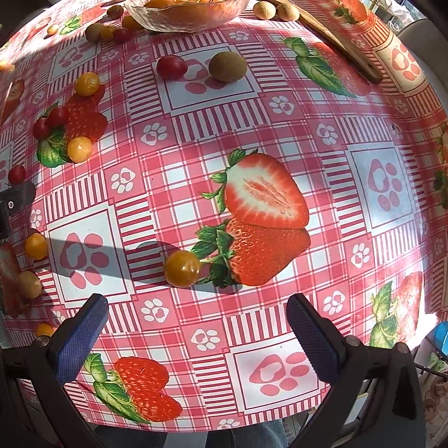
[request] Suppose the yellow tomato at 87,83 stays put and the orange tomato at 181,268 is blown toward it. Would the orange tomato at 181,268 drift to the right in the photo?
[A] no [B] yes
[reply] [A] no
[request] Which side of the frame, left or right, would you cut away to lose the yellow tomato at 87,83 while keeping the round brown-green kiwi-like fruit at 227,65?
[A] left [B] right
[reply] [A] left
